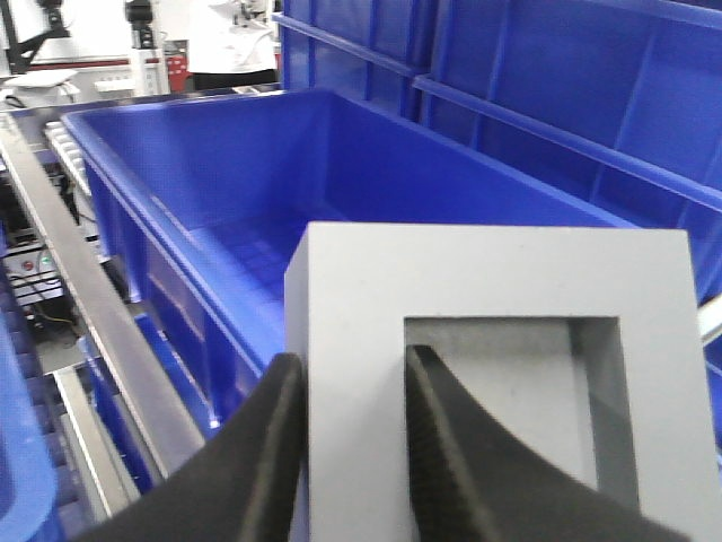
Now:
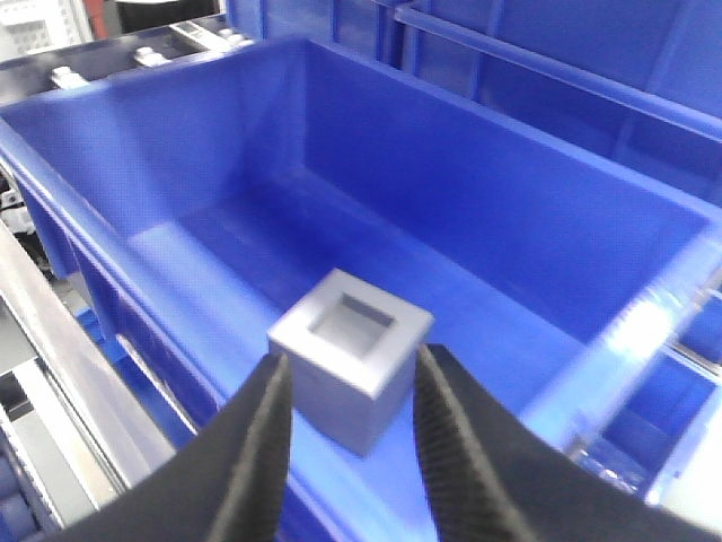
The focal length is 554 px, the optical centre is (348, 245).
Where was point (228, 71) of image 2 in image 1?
[265, 109]
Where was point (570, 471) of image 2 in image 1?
on the gripper
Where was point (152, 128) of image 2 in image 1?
[198, 146]
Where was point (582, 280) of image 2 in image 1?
hidden
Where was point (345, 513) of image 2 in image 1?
hidden
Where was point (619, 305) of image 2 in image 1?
hidden
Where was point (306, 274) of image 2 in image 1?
hidden
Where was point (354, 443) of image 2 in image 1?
hidden
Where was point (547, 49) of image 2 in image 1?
[534, 112]
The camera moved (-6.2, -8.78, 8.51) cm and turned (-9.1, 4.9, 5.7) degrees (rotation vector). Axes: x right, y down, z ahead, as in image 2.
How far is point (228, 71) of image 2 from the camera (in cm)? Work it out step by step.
Match in image 1: (265, 109)
Lens distortion: small
Corrected for the turn = (265, 109) rotated by (9.1, -4.9, -5.7) degrees = (191, 20)
Parallax in y = 20 - 71 = -51 px
Pixels from centre = 20 - 245 = -225 px
Depth = (focal length * move down - pixels from centre * move ahead) / parallax = (554 * (-8.78) - (-225) * 8.51) / (-51) = (-4864.12 - (-1914.75)) / (-51) = -2949.37 / (-51) = 57.8 cm
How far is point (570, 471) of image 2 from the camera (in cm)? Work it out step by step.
Match in image 1: it moves with the camera, so can't triangulate
Depth: about 7.3 cm
